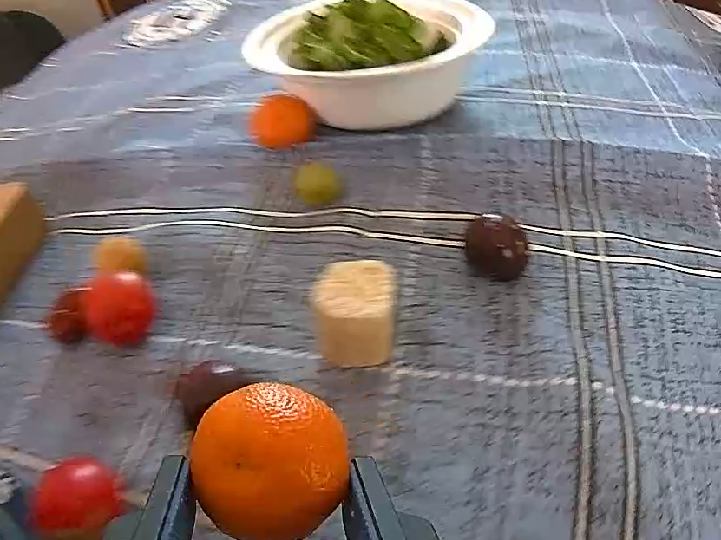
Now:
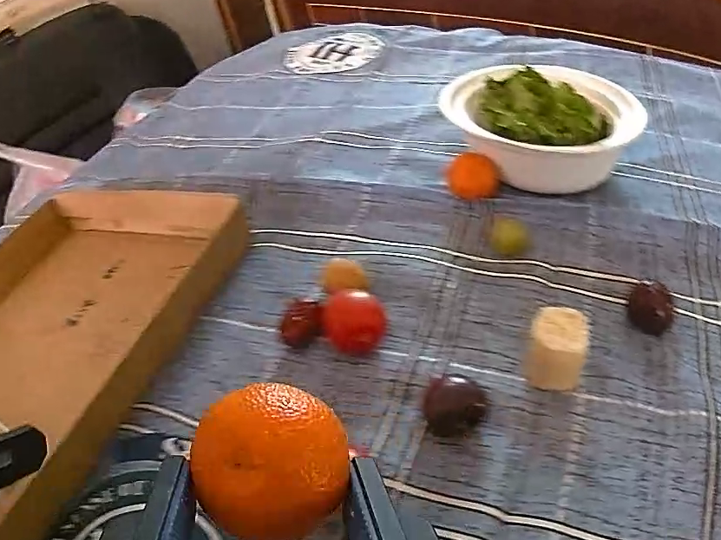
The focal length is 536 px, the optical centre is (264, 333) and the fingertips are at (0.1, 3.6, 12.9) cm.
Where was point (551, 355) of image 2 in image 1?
[340, 324]
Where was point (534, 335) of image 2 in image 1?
[317, 300]
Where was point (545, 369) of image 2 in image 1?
[339, 342]
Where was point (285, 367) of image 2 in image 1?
[58, 368]
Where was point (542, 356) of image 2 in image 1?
[331, 326]
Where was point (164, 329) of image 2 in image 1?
out of view
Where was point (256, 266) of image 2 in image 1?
[46, 257]
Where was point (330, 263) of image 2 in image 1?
[108, 243]
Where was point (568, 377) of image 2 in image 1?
[375, 349]
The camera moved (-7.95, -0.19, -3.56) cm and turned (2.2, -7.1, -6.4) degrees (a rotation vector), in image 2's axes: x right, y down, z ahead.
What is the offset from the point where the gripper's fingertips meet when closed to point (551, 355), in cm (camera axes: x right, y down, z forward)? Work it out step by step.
Same point in image 1: (340, 324)
Lens distortion: too large to triangulate
Depth by eye ≈ 21.3 cm
Right of the camera ≈ 12.7 cm
Down from the camera ≈ 1.0 cm
Offset = (right, down, depth) - fingertips = (12.7, 1.0, 21.3) - (0.1, 3.6, 12.9) = (12.6, -2.6, 8.4) cm
Would closing now pinch that exact spot? no
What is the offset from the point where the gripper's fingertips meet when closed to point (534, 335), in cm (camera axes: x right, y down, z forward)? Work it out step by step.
Same point in image 1: (317, 300)
Lens distortion: too large to triangulate
Depth by eye ≈ 21.9 cm
Right of the camera ≈ 12.1 cm
Down from the camera ≈ 0.1 cm
Offset = (right, down, depth) - fingertips = (12.1, 0.1, 21.9) - (0.1, 3.6, 12.9) = (12.0, -3.5, 9.0) cm
Would closing now pinch that exact spot? no
